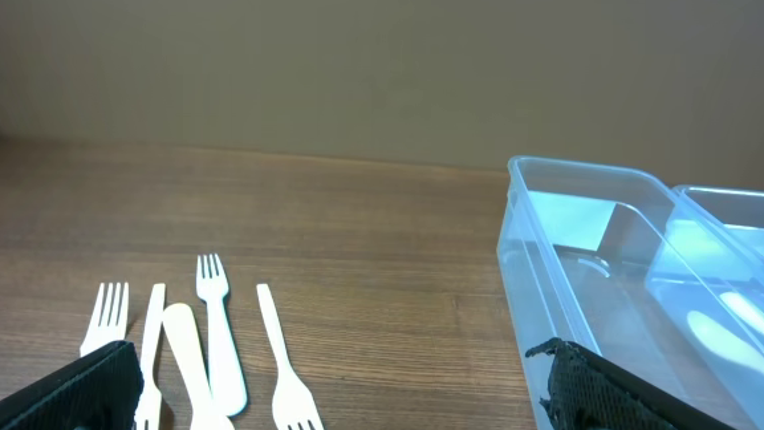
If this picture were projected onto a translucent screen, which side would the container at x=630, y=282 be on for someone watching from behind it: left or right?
left
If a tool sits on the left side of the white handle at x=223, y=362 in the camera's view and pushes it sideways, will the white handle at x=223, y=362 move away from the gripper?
no
